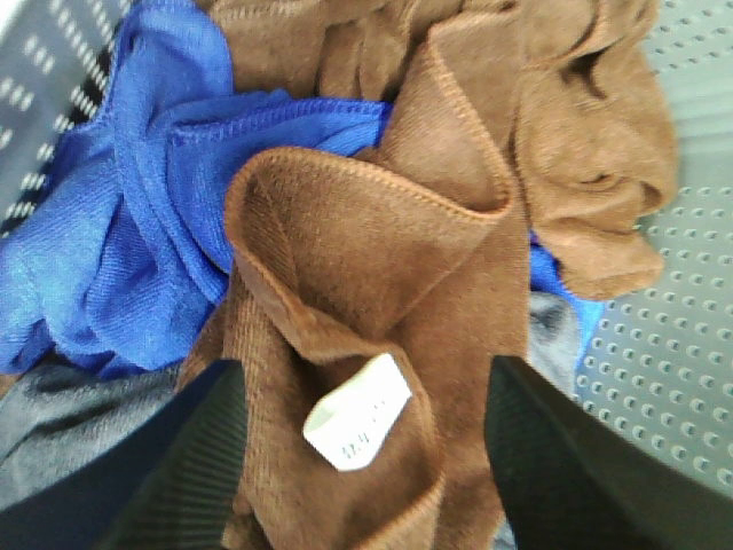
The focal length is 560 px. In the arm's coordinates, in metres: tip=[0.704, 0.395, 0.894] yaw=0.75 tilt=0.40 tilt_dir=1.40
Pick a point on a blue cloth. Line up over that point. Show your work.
Blue cloth: at (127, 230)
Where the gripper would land: (320, 349)
Gap right in the picture ≈ -0.050 m
Gap up in the picture ≈ 0.027 m
Picture right, in the arm's axes = (cos(yaw), sin(yaw)) = (cos(0.75), sin(0.75)) = (0.732, 0.682)
Picture up, in the arm's axes = (-sin(yaw), cos(yaw)) = (-0.682, 0.732)
Move = gap right * picture right + gap up * picture up = -0.050 * (0.732, 0.682) + 0.027 * (-0.682, 0.732) = (-0.055, -0.014) m
Target = tip + move = (0.704, 0.395) + (-0.055, -0.014) = (0.649, 0.381) m
Length of the move = sqrt((-0.055)^2 + (-0.014)^2) = 0.057 m
Already lined up (within 0.02 m)? 0.057 >= 0.02, so no
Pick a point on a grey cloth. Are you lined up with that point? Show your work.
Grey cloth: at (69, 401)
Where the gripper would land: (320, 349)
Gap right in the picture ≈ -0.068 m
Gap up in the picture ≈ -0.025 m
Picture right, in the arm's axes = (cos(yaw), sin(yaw)) = (cos(0.75), sin(0.75)) = (0.732, 0.682)
Picture up, in the arm's axes = (-sin(yaw), cos(yaw)) = (-0.682, 0.732)
Move = gap right * picture right + gap up * picture up = -0.068 * (0.732, 0.682) + (-0.025) * (-0.682, 0.732) = (-0.033, -0.065) m
Target = tip + move = (0.704, 0.395) + (-0.033, -0.065) = (0.671, 0.330) m
Length of the move = sqrt((-0.033)^2 + (-0.065)^2) = 0.073 m
Lined up (within 0.02 m)? 0.073 >= 0.02, so no
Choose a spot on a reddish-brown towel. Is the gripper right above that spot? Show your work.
Reddish-brown towel: at (401, 242)
Where the gripper would land: (320, 349)
Gap right in the picture ≈ 0.038 m
Gap up in the picture ≈ 0.025 m
Picture right, in the arm's axes = (cos(yaw), sin(yaw)) = (cos(0.75), sin(0.75)) = (0.732, 0.682)
Picture up, in the arm's axes = (-sin(yaw), cos(yaw)) = (-0.682, 0.732)
Move = gap right * picture right + gap up * picture up = 0.038 * (0.732, 0.682) + 0.025 * (-0.682, 0.732) = (0.011, 0.044) m
Target = tip + move = (0.704, 0.395) + (0.011, 0.044) = (0.715, 0.439) m
Length of the move = sqrt(0.011^2 + 0.044^2) = 0.045 m
Lined up (within 0.02 m)? 0.045 >= 0.02, so no
